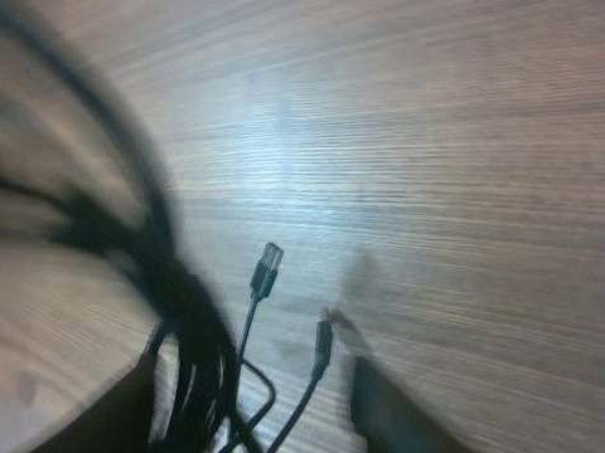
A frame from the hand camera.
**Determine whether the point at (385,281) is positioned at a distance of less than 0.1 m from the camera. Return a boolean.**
false

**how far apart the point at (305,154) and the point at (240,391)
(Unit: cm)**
approx 18.7 cm

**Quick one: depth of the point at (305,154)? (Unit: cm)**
29.5 cm or so.

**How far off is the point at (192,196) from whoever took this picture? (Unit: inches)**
Around 13.6 in.

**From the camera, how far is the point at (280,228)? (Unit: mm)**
Somewhere near 302 mm.

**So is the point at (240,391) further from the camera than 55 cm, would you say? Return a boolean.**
false

